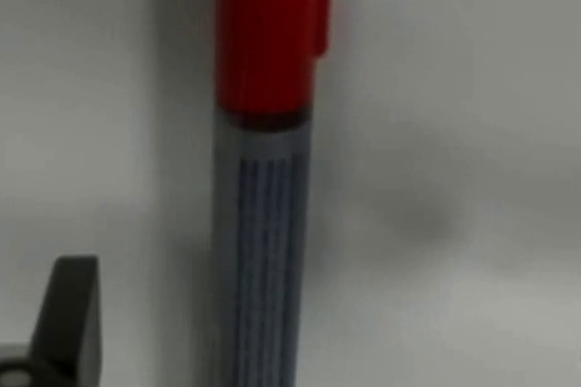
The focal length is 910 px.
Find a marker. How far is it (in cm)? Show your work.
Location: (263, 216)
Opposite edges: (212, 180), (308, 183)
Size in the image = √((308 − 212)² + (183 − 180)²) = 96 px
Physical size ≈ 1.8 cm
Distance = focal length × physical size / size in the image = 910 × 1.8 / 96 = 17.1 cm
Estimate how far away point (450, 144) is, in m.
0.179
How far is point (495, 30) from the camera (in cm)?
16.7
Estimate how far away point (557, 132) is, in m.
0.176
